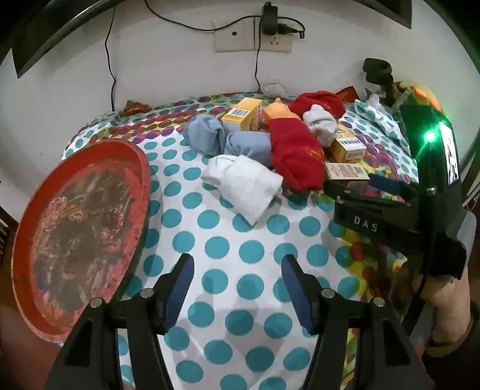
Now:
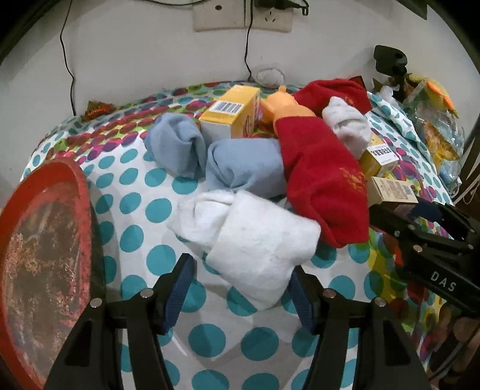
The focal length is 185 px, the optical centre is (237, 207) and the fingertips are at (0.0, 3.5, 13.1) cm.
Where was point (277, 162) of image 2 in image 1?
[268, 144]
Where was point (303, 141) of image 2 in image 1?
[283, 131]
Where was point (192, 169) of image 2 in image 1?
[215, 150]
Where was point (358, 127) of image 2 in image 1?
[326, 124]
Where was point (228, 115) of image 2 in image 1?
[239, 117]
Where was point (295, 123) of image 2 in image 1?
[280, 122]
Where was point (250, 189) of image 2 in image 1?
[249, 156]
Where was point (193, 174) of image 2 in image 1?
[216, 153]
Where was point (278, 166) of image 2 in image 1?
[268, 146]
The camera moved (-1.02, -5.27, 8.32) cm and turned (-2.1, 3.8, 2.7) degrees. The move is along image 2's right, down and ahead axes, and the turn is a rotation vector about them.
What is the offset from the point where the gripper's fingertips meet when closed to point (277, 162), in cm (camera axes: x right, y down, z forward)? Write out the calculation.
Match in image 1: (268, 144)
Lens distortion: too large to triangulate
Depth ≈ 12.4 cm
Right of the camera = (x − centre x) × depth / focal length = (277 − 237) × 12.4 / 185 = 2.7 cm
Down from the camera = (y − centre y) × depth / focal length = (162 − 207) × 12.4 / 185 = -3.0 cm
Offset = (right, down, depth) − fingertips = (2.7, -3.0, 12.4) − (0.0, 3.5, 13.1) = (2.7, -6.5, -0.7) cm
Between the fingers? no
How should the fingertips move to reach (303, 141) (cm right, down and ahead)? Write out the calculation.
Match in image 1: (283, 131)
Lens distortion: small
With the camera's turn undone = (283, 131) rotated by (2.1, -3.8, -2.7) degrees = (267, 122)
Parallax in x = 267 − 303 = -36 px
Pixels from centre = 267 − 237 = 30 px
Depth = (focal length × move right − pixels from centre × move ahead) / parallax = (185 × (-1.02) − 30 × 8.32) / (-36) = (-188.7 − 249.6) / (-36) = -438.3 / (-36) = 12.2 cm
Right of the camera ≈ 4.8 cm
Down from the camera ≈ -4.7 cm
Offset = (right, down, depth) − fingertips = (4.8, -4.7, 12.2) − (0.0, 3.5, 13.1) = (4.8, -8.2, -0.9) cm
Between the fingers? no
